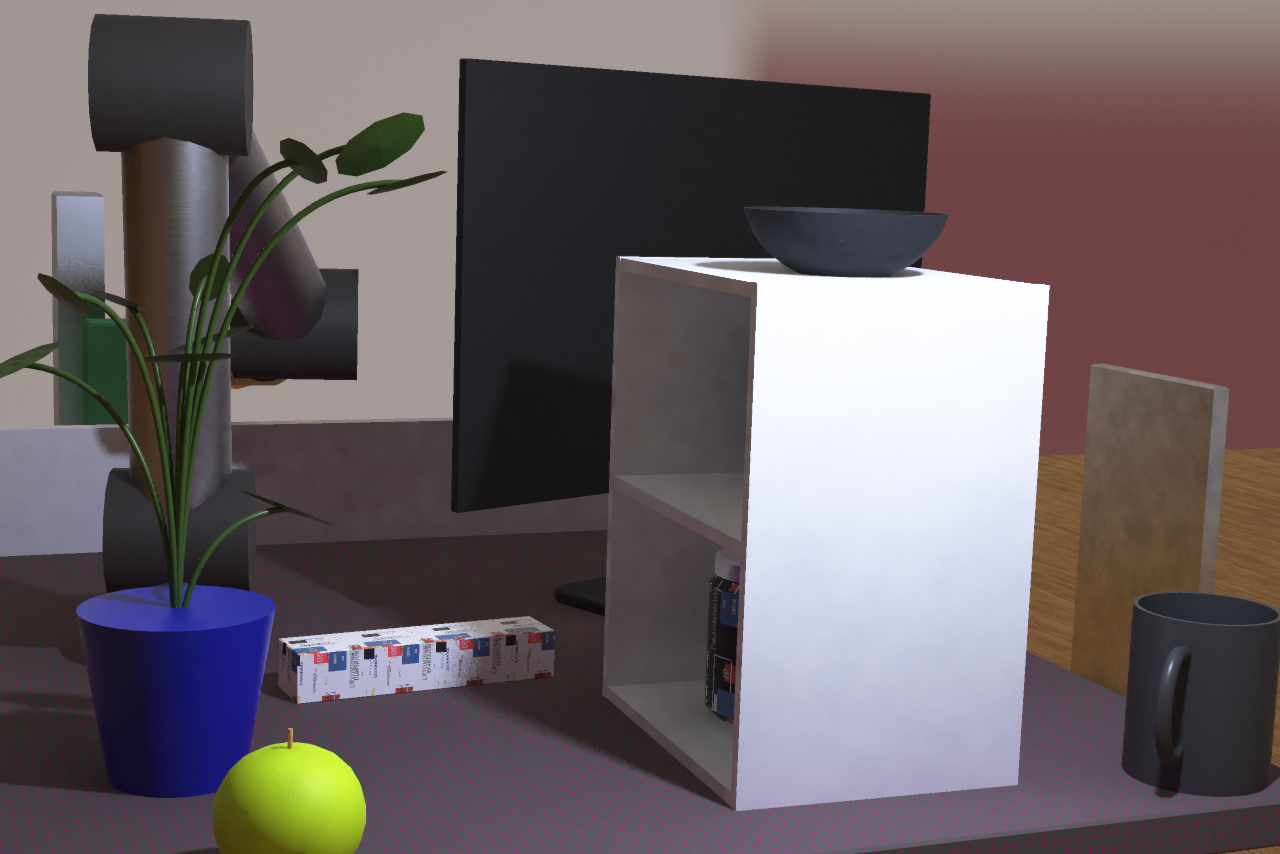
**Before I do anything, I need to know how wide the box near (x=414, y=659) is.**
I'd estimate 47 millimetres.

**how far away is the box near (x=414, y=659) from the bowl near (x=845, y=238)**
Estimated: 442 millimetres.

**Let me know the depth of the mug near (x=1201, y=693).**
Looks like 1146 millimetres.

